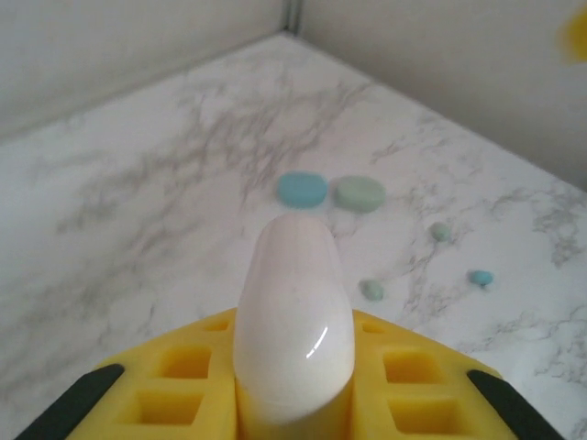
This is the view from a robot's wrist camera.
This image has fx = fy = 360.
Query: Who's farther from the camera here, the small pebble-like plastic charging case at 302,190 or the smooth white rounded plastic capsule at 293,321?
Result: My answer is the small pebble-like plastic charging case.
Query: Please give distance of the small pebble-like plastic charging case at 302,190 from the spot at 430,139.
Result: The distance is about 265 mm.
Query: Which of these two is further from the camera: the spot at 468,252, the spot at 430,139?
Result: The more distant is the spot at 430,139.
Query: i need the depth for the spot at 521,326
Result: Depth: 370 mm.
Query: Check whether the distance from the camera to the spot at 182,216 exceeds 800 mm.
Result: no
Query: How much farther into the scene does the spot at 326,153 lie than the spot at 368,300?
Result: I'd say 138 mm.
